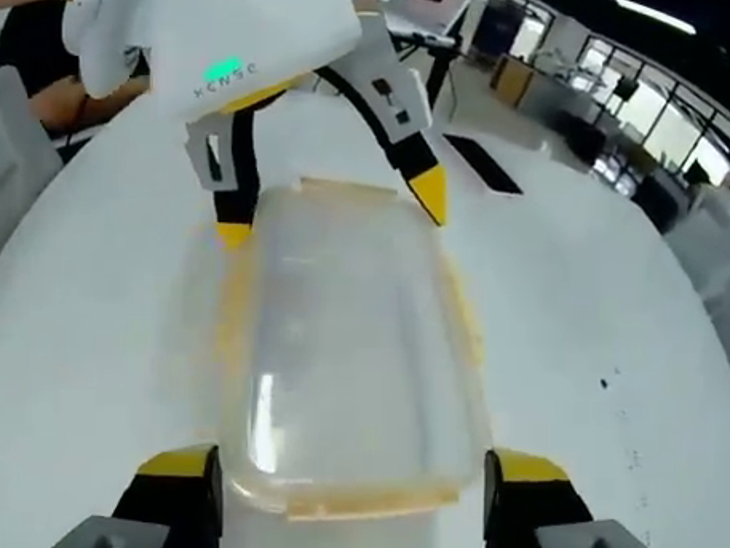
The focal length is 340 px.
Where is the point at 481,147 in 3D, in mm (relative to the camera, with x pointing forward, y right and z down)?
(506, 191, -209)

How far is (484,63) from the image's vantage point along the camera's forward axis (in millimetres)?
4578

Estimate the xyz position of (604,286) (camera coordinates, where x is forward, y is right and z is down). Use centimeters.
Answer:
(36.6, 31.6, 0.9)

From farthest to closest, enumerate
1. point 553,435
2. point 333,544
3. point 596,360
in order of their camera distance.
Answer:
point 596,360
point 553,435
point 333,544

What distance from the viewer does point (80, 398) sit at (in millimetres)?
140

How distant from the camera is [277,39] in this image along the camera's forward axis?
0.072m

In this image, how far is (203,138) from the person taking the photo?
148 millimetres

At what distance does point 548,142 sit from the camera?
3596 millimetres

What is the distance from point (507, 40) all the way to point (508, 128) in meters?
2.458

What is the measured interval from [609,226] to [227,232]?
2.101 feet

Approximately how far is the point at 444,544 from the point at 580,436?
149 millimetres

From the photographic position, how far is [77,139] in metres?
0.443

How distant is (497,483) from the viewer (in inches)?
3.11

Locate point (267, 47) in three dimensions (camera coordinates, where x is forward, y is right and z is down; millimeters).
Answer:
(72, -24, -61)

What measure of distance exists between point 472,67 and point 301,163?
586.7cm

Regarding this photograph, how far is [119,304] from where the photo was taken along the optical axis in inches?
7.40

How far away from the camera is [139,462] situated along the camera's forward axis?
0.431 ft

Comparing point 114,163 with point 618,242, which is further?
point 618,242

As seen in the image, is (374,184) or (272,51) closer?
(272,51)

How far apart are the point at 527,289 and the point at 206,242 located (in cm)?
29.3

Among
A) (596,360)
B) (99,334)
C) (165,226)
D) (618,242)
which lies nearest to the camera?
(99,334)

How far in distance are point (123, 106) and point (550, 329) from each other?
0.816m

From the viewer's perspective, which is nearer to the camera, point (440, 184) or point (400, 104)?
point (400, 104)
